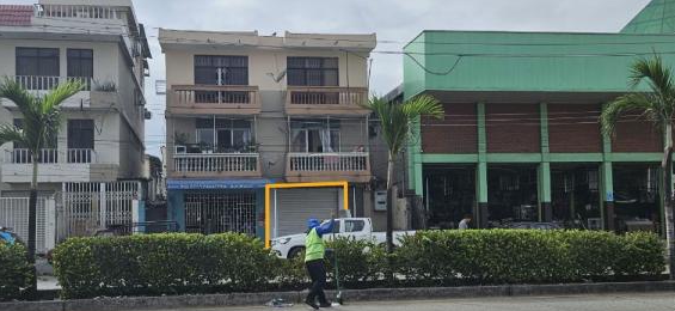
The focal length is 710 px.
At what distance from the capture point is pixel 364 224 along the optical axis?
22.2 meters

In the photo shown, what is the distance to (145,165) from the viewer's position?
41174mm

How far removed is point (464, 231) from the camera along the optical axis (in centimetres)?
1404

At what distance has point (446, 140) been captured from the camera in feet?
95.3

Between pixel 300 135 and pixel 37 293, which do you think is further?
pixel 300 135

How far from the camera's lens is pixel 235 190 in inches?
1099

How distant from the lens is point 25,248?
1253 centimetres

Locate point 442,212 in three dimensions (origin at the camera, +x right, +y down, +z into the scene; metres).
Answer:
(4.95, 2.68, 33.47)

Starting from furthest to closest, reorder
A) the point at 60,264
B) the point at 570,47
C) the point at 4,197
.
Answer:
the point at 570,47 → the point at 4,197 → the point at 60,264

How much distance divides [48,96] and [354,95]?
1688cm

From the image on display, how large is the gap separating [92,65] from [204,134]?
16.5 ft

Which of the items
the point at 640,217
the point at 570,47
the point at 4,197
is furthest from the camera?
the point at 640,217

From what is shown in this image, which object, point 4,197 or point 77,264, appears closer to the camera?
point 77,264

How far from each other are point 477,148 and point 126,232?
47.7 ft

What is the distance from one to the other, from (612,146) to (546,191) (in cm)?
363

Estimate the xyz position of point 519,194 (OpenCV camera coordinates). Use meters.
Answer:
(8.69, 1.86, 34.07)

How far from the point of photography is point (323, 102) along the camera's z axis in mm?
28467

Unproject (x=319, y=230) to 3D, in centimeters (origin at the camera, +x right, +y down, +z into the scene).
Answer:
(-32, 133, 1256)

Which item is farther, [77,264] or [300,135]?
[300,135]

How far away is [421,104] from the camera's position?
1457 cm

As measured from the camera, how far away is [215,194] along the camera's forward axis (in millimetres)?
27909

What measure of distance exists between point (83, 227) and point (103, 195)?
1264mm

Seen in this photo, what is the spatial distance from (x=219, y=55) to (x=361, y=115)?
6195 mm
